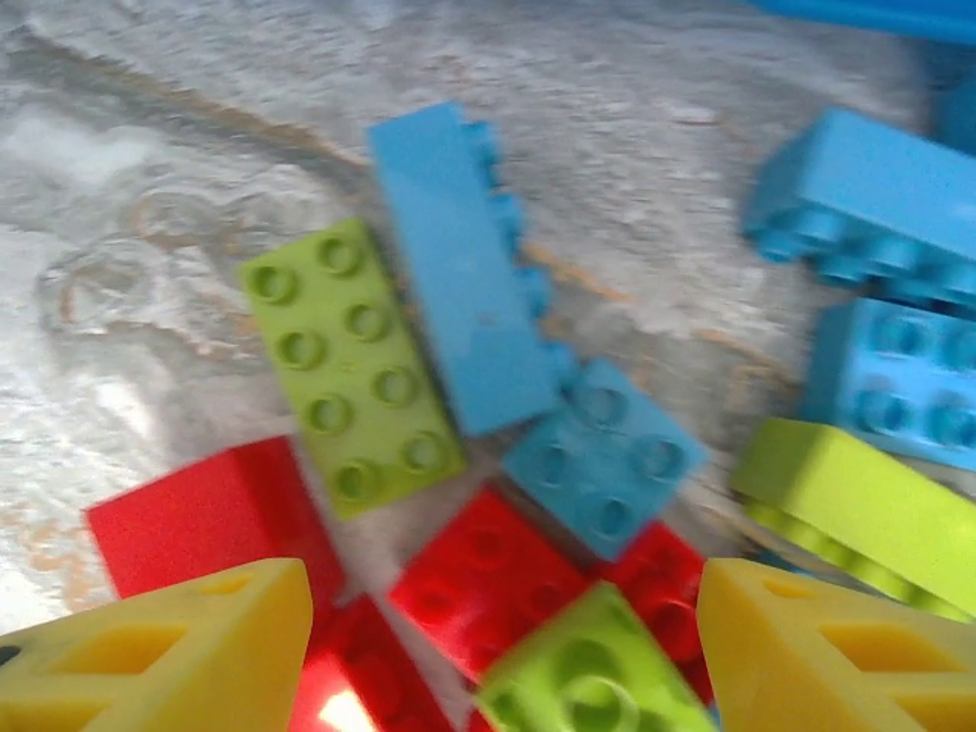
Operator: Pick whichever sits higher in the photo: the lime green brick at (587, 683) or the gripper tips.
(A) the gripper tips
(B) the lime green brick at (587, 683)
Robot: A
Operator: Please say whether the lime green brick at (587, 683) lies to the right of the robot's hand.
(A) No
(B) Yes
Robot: B
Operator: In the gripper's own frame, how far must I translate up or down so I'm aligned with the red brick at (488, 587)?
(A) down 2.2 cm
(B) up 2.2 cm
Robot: A
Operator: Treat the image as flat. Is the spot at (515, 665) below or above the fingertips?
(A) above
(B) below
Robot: B
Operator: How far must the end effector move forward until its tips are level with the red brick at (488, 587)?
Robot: 2.2 cm
